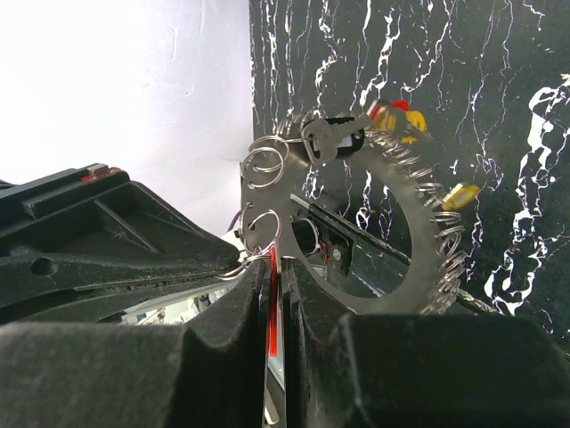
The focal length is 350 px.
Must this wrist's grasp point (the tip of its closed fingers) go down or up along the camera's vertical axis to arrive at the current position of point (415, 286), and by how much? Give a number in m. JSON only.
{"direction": "down", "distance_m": 0.023}

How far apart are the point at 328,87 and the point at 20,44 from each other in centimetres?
51.5

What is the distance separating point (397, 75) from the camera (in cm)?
40.5

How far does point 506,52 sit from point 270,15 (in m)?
0.442

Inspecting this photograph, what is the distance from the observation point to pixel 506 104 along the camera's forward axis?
12.12 inches

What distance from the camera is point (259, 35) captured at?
0.668 metres

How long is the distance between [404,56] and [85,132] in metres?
0.591

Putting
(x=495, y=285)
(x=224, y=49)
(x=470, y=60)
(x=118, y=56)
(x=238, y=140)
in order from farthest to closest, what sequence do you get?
(x=238, y=140)
(x=224, y=49)
(x=118, y=56)
(x=495, y=285)
(x=470, y=60)

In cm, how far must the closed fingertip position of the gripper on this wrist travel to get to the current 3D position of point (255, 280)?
3.7

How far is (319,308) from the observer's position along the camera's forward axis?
0.088m

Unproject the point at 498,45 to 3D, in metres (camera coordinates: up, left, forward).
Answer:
(0.150, -0.187, 0.304)

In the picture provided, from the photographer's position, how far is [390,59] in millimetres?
409

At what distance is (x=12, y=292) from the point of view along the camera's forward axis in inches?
5.52

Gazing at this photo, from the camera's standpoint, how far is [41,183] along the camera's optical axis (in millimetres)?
171

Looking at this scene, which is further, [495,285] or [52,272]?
[495,285]

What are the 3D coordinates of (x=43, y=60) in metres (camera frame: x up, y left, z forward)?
(0.270, 0.417, 0.596)

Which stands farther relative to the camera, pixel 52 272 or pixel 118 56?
pixel 118 56

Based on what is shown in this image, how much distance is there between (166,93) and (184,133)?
0.089 meters

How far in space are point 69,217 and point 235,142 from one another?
0.678m

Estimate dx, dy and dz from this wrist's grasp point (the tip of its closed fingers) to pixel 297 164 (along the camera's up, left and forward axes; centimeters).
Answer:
(4.2, -1.4, 2.1)

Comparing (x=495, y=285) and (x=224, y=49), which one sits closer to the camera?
(x=495, y=285)

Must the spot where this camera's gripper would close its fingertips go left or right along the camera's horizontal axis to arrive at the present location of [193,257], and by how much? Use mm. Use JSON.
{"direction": "left", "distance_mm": 33}

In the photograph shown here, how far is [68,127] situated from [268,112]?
0.381 meters

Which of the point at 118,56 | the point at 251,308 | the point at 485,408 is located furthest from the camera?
the point at 118,56

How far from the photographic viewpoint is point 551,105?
0.278 meters

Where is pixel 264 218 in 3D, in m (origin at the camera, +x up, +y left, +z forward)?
(-0.001, 0.010, 0.167)

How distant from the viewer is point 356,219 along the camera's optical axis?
20.81 inches
